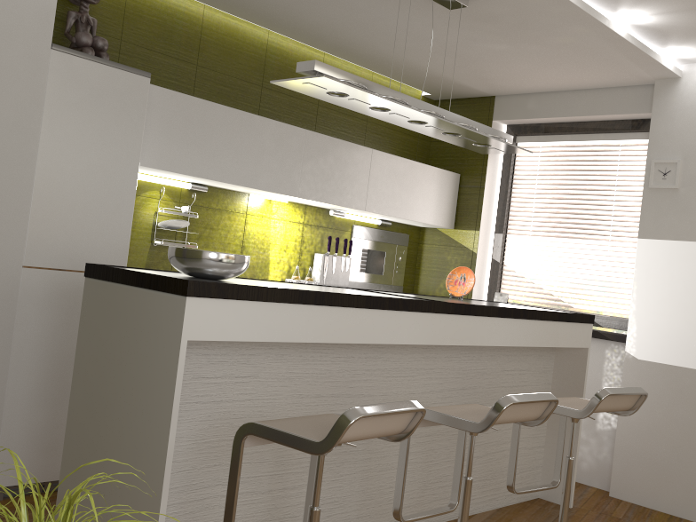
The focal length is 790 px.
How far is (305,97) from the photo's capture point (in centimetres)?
533

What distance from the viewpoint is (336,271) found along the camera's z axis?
5.48 meters

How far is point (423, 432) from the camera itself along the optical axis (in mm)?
3888

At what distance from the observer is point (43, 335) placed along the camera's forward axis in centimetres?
359

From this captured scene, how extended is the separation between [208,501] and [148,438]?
0.47 meters

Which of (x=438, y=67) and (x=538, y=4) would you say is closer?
(x=538, y=4)

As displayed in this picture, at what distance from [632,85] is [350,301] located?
3.20m

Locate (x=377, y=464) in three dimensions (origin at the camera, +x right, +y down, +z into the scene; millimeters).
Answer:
(135, 936, 3649)

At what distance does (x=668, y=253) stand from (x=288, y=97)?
2614 millimetres

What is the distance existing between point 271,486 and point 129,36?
2.59m

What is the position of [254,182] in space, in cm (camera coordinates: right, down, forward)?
(-55, -46, 462)

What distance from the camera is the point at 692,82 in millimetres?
4947

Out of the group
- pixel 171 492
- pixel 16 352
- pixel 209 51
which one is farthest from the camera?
pixel 209 51

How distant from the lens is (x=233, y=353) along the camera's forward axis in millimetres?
2957

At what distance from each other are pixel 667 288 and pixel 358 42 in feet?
8.08

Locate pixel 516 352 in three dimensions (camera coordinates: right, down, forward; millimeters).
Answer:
(944, 516, 4482)

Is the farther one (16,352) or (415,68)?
(415,68)

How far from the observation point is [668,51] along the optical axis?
4762mm

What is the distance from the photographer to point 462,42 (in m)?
4.75

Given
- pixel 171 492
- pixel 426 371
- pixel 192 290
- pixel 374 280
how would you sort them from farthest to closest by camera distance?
pixel 374 280 → pixel 426 371 → pixel 171 492 → pixel 192 290

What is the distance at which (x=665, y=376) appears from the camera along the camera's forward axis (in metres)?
4.91

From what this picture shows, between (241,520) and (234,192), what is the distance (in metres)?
2.40

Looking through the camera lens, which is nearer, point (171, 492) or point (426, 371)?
point (171, 492)
